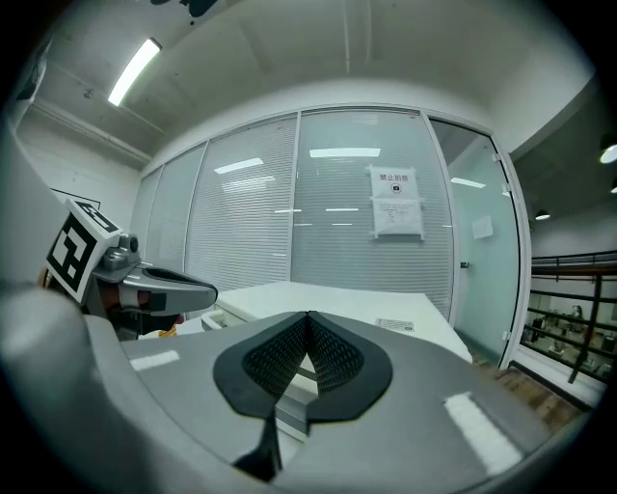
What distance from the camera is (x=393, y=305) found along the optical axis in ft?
0.73

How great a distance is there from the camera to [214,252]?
3.444 ft

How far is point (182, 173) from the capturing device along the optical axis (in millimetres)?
1301

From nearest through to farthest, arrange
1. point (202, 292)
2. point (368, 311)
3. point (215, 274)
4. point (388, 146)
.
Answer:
1. point (202, 292)
2. point (368, 311)
3. point (388, 146)
4. point (215, 274)

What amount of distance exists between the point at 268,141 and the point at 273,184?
45.5 centimetres

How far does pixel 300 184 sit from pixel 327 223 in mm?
336

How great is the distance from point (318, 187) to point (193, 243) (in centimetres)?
119.9

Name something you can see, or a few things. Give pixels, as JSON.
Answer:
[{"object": "oven", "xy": [357, 303]}]

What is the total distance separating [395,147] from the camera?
0.84 metres

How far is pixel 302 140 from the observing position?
100.1 centimetres

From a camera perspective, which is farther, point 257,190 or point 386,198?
point 257,190

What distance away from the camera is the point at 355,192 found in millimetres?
876

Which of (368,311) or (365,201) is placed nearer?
(368,311)

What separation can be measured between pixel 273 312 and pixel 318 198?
82.6 cm

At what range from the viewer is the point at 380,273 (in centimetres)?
79.6

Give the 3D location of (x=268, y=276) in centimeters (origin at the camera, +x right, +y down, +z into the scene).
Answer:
(-27.4, 22.8, 93.1)

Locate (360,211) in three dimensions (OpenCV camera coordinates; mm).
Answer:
(310, -188, 857)

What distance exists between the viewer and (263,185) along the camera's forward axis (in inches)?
40.05
